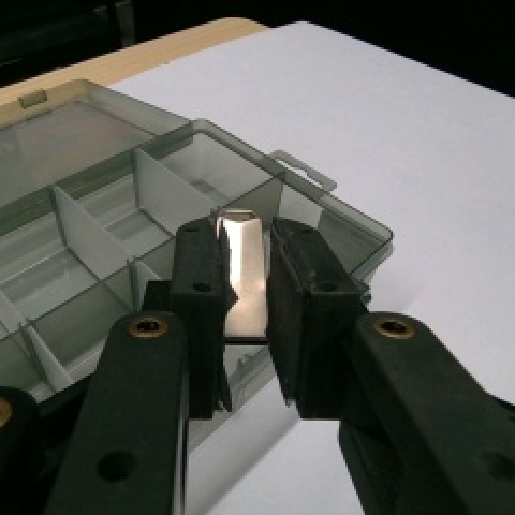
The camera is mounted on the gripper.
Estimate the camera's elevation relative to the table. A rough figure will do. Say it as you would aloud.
Eighteen centimetres
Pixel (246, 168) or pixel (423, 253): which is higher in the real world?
Pixel (246, 168)
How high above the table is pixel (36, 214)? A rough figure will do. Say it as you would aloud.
Three centimetres
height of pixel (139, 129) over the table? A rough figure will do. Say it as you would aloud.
Two centimetres
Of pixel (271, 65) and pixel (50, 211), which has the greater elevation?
Pixel (50, 211)
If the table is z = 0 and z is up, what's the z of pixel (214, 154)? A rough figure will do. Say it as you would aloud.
Three centimetres
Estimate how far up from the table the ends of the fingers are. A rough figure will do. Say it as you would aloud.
Nine centimetres
